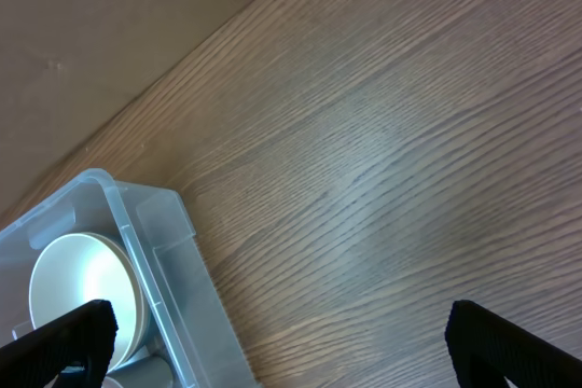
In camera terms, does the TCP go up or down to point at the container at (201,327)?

down

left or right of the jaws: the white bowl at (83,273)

left

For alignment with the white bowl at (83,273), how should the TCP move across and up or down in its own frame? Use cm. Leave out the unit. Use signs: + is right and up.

(-24.7, -20.5)

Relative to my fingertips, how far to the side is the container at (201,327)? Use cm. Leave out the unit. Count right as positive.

-8.9

